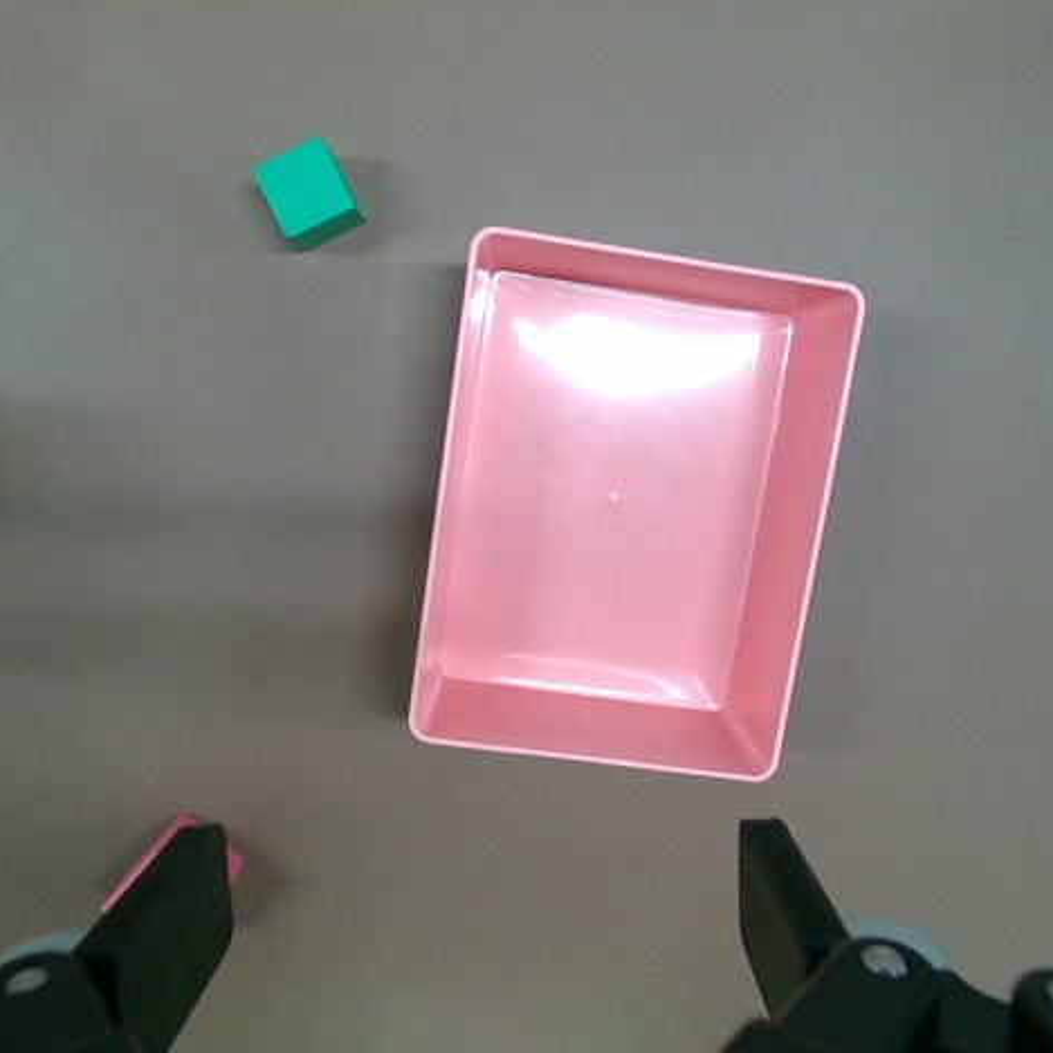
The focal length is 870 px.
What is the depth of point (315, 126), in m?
0.596
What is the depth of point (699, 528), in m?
0.649
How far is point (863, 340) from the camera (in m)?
0.633
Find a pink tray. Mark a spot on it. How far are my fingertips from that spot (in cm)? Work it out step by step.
Where the fingertips would meet: pixel (485, 833), depth ≈ 16.4 cm
Pink tray: pixel (820, 490), depth ≈ 56.0 cm
Forward = object depth − fingertip depth = 56.0 − 16.4 = 39.6 cm
Right of the fingertips ≈ 19.0 cm
Down from the fingertips ≈ -7.7 cm
Distance = √(forward² + right² + down²) = √(39.6² + 19.0² + (-7.7)²) = 44.6 cm
